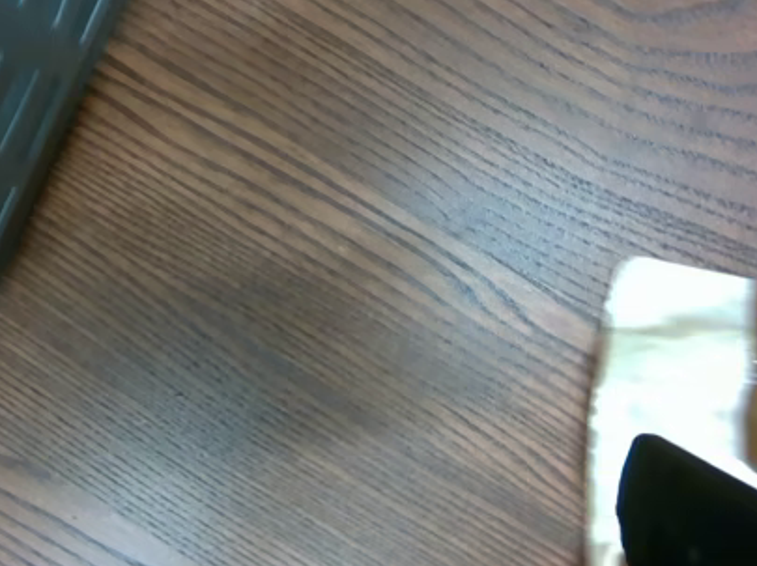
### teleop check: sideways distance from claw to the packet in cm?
right: 16.5 cm

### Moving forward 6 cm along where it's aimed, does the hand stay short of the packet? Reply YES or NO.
YES

